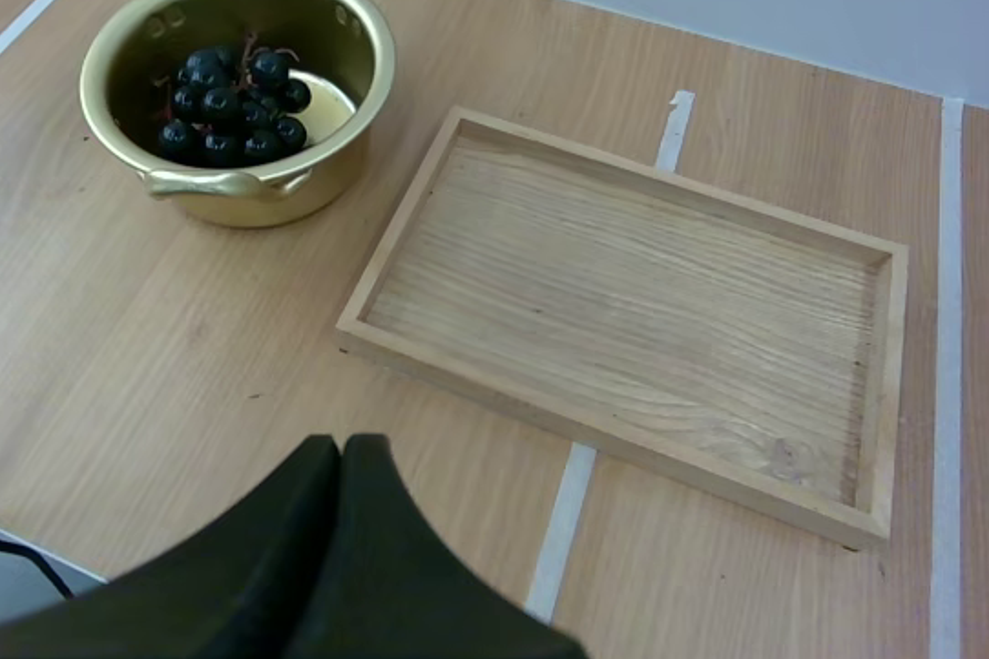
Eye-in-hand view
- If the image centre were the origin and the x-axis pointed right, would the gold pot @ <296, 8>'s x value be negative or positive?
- negative
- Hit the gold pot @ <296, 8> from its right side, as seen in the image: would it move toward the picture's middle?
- no
